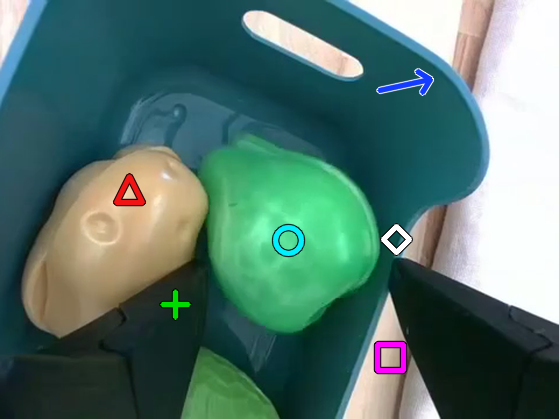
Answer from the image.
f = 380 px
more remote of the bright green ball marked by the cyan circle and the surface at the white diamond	surface at the white diamond
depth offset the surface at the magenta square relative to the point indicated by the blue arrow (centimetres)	5.8
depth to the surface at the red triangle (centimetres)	8.9
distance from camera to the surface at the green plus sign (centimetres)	7.7
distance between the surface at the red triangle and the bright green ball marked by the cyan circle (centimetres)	4.0
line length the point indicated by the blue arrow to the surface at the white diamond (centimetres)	4.5
